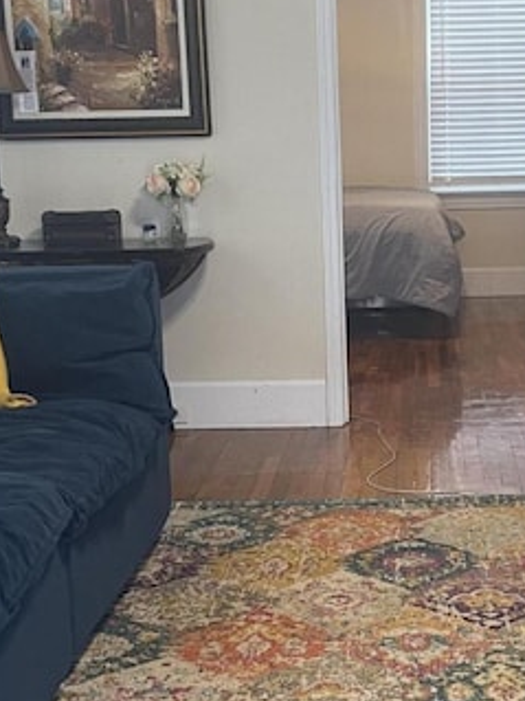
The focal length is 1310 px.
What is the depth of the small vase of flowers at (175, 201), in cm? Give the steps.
Opposite edges: (175, 160), (175, 242)
Real size ≈ 29.2 cm
Size in pixels = 242 − 160 = 82 px
Distance from the camera = focal length × real size ÷ size in pixels = 1310 × 29.2 ÷ 82 = 466.5 cm
